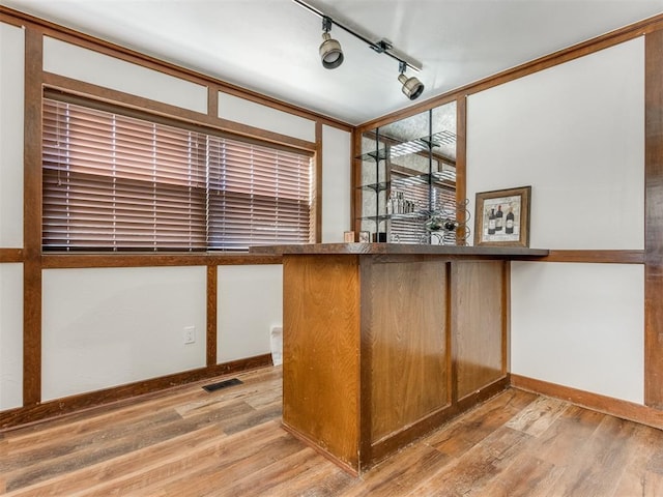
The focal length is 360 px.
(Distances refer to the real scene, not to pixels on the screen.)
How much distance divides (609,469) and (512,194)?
5.93ft

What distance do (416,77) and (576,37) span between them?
1070 millimetres

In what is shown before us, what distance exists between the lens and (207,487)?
1601 mm

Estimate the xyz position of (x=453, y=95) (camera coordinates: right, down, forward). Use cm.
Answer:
(107, -134, 315)

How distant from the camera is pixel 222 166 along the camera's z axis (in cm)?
308

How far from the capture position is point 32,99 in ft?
7.22

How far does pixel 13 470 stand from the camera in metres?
1.72

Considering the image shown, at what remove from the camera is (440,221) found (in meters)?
2.99

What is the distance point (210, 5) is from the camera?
2.09 m

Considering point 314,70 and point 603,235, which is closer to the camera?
point 603,235

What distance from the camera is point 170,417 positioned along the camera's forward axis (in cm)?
225

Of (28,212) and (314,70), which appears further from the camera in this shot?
(314,70)

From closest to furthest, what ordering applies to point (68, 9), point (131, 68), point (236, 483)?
point (236, 483) → point (68, 9) → point (131, 68)

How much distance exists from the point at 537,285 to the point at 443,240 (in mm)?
876

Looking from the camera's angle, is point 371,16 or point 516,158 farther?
point 516,158

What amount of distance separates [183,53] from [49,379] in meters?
2.35

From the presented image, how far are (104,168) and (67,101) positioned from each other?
45 centimetres

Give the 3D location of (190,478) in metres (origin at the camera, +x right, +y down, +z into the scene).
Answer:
(-0.65, 1.06, 1.66)

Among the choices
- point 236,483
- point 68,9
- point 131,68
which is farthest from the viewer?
point 131,68

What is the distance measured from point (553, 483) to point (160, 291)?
2627mm

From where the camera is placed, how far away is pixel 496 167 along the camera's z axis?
2.88m

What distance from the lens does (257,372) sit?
10.1 ft

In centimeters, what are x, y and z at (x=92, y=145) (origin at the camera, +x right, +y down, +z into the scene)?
(-163, -70, 246)
